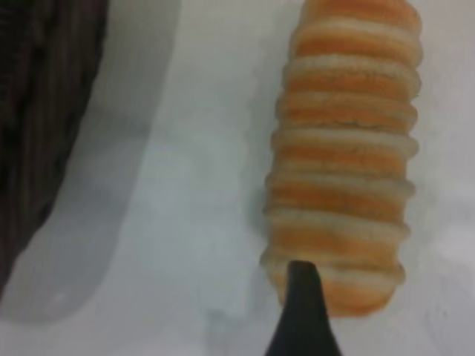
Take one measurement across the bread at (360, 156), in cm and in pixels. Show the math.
True size ≈ 5.8 cm
Edges: (274, 151), (407, 160)
Size in the image = √((407 − 274)² + (160 − 151)²) = 133 px
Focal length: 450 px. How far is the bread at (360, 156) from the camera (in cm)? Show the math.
Distance = focal length × true size / size in the image = 450 × 5.8 / 133 = 19.6 cm
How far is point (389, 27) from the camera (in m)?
0.197
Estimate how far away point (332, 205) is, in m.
0.187
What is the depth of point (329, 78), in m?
0.194
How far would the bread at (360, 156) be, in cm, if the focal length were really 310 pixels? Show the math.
Distance = focal length × true size / size in the image = 310 × 5.8 / 133 = 13.5 cm
